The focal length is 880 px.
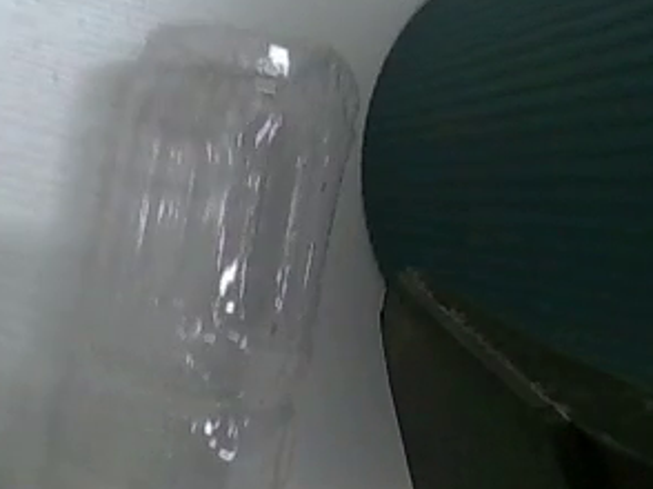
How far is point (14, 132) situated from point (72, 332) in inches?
2.41

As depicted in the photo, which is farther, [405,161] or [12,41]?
[405,161]

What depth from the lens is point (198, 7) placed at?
26.7 centimetres

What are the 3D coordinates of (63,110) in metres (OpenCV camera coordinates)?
(-0.077, -0.040, 0.247)

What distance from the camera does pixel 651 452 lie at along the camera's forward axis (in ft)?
0.260

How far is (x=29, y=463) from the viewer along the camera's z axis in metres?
0.247

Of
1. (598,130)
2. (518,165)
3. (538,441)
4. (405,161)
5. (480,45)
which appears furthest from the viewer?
(405,161)

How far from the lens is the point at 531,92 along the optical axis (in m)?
0.227

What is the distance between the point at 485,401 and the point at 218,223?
0.579 feet

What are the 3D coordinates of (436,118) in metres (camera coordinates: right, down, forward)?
(0.031, -0.037, 0.264)

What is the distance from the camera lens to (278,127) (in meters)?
0.282

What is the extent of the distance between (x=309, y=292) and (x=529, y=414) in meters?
0.199

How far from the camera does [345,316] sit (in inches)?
11.76

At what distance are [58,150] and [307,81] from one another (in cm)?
8.6

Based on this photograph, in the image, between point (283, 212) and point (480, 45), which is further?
point (283, 212)

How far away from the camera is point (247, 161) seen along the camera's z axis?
0.277 metres

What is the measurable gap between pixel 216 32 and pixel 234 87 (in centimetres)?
1.8

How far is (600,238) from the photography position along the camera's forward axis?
0.203 meters

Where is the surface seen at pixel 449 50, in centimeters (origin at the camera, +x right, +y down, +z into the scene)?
(3.6, -5.9, 27.0)

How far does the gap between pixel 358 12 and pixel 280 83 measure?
0.129 feet

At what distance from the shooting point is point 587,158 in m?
0.206

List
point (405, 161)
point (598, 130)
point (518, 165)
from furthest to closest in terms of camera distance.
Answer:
point (405, 161)
point (518, 165)
point (598, 130)

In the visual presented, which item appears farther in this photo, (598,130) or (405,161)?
(405,161)
